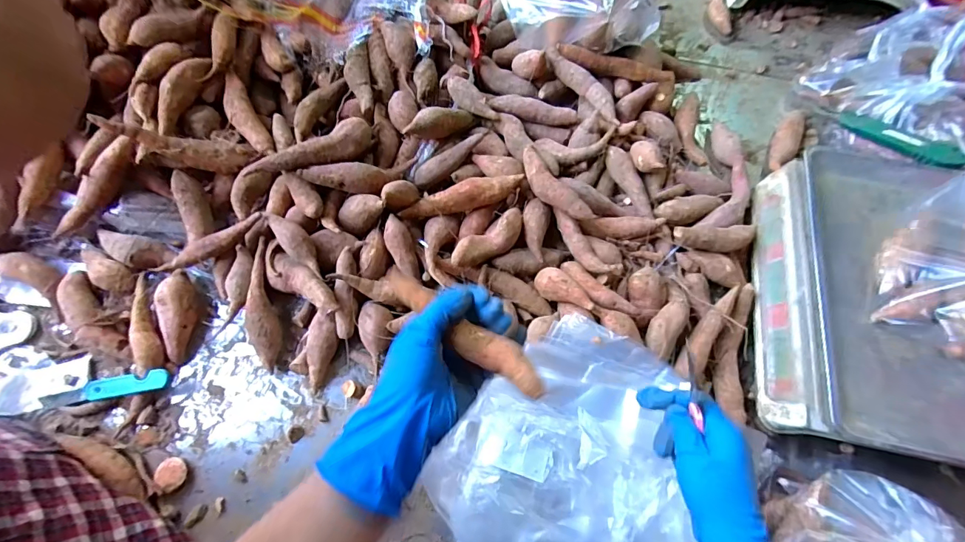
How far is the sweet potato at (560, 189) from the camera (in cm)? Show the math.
Endpoints: (525, 147), (592, 218)
True span ≈ 12.4 cm
Span in the image = sqrt((592 - 525)^2 + (218 - 147)^2) = 98 px
Focal length ≈ 430 px
Depth = focal length * true span / span in the image = 430 * 12.4 / 98 = 54.4 cm
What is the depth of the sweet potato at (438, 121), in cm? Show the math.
Endpoints: (408, 124), (474, 124)
True span ≈ 8.7 cm
Span in the image = 474 - 408 = 66 px
Depth = focal length * true span / span in the image = 430 * 8.7 / 66 = 56.7 cm
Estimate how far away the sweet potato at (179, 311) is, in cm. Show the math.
Endpoints: (163, 279), (185, 360)
True span ≈ 9.8 cm
Span in the image = sqrt((185 - 163)^2 + (360 - 279)^2) = 84 px
Depth = focal length * true span / span in the image = 430 * 9.8 / 84 = 50.2 cm
